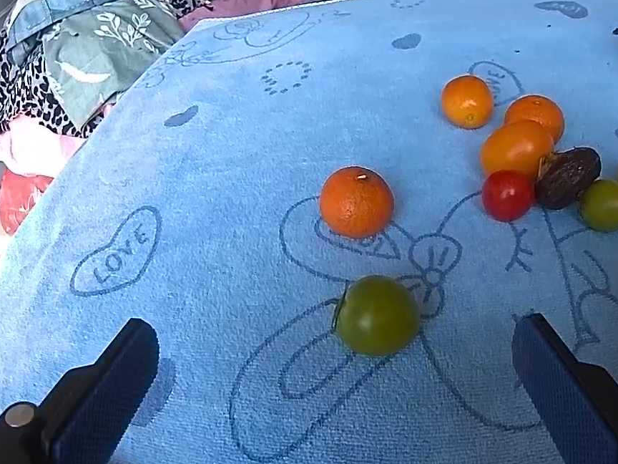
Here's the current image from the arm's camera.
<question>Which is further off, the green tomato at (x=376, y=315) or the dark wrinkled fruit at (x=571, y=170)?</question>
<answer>The dark wrinkled fruit.</answer>
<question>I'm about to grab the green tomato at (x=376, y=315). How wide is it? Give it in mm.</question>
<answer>33 mm.</answer>
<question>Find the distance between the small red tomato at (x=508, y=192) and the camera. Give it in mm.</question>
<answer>215 mm.</answer>
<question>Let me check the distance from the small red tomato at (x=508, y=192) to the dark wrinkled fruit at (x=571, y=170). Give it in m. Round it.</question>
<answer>0.04 m.</answer>
